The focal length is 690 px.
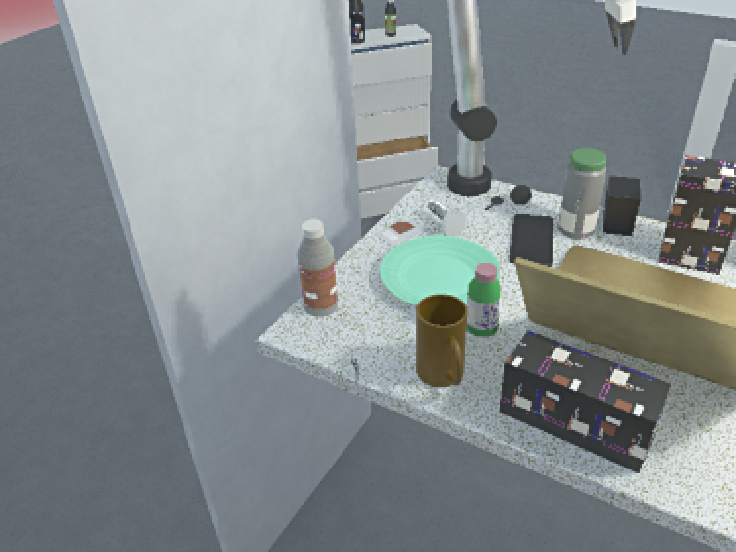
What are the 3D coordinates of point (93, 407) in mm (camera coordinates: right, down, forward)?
(-844, 404, 2137)

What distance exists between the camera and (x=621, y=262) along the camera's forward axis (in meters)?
1.121

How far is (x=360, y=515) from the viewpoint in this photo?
1.803 m

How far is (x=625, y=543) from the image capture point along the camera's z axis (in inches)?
67.33

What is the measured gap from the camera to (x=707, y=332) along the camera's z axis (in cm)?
79.3

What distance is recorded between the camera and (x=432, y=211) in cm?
124.5

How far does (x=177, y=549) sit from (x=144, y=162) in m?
1.143

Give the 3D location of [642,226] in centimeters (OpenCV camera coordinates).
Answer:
(49.0, -8.7, 121.8)

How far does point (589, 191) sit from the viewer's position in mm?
1130

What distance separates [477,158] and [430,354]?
51.6 centimetres

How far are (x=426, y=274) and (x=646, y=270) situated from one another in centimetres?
35.3

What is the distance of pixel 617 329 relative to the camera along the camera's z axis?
2.973 ft

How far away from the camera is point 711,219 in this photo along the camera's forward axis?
1053 mm

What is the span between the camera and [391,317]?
3.461 ft

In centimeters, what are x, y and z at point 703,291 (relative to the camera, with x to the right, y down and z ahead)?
(51.8, 2.4, 105.4)

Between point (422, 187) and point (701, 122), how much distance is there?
175.2 centimetres
